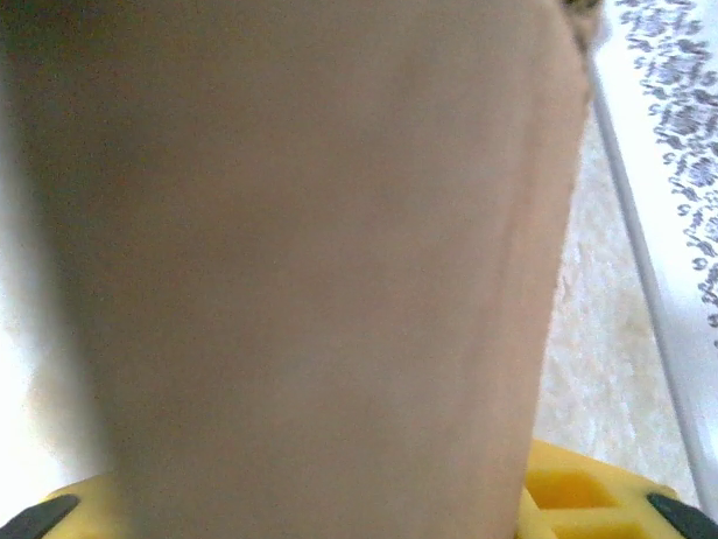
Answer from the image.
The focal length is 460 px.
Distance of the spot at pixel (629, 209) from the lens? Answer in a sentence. The distance from the camera to the spot at pixel (629, 209) is 52.5 cm.
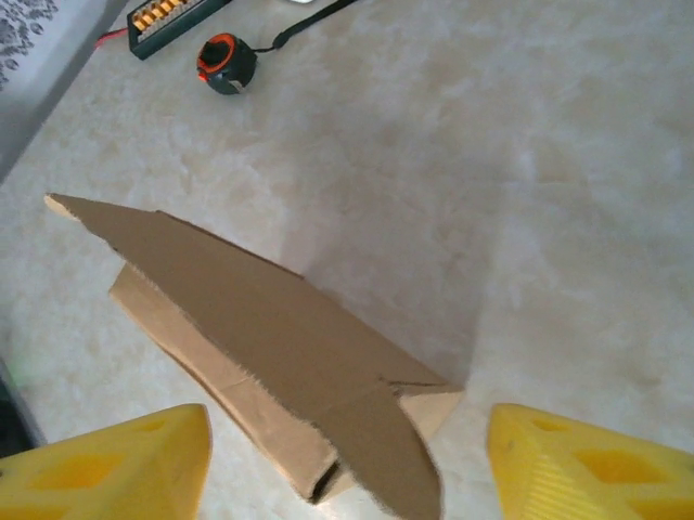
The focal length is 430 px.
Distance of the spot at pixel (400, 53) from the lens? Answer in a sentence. The distance from the camera to the spot at pixel (400, 53) is 37.3 cm.
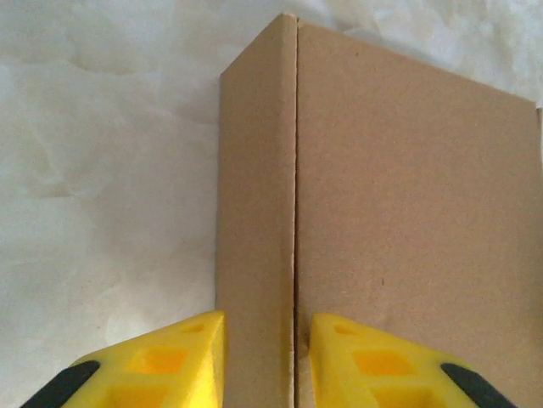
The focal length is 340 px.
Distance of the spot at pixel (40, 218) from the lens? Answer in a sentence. The distance from the camera to the spot at pixel (40, 218) is 10.6 cm.
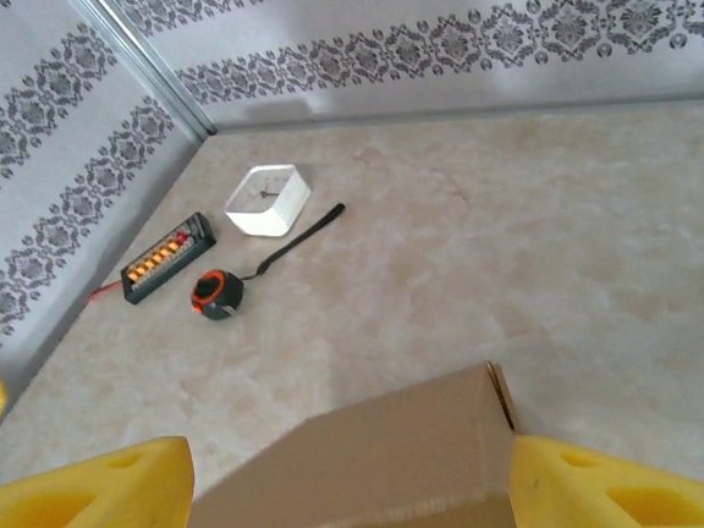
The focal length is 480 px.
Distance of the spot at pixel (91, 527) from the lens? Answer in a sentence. The distance from the camera to the spot at pixel (91, 527) is 5.9 cm.
